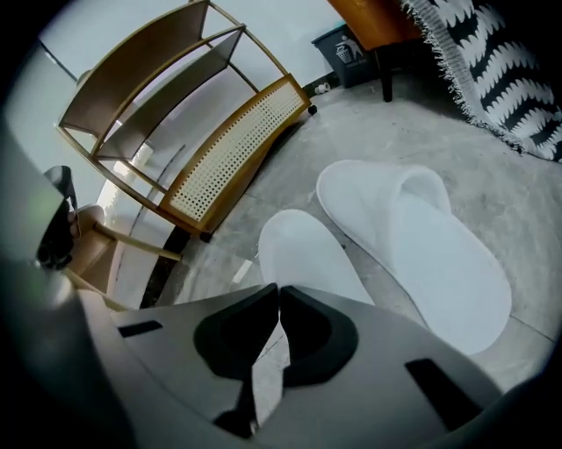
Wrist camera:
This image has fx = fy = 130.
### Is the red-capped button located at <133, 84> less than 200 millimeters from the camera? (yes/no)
No red-capped button in view, so I can't say.

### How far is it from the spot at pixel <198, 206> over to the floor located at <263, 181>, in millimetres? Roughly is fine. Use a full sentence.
The spot at pixel <198, 206> and the floor located at <263, 181> sit about 207 millimeters from each other.

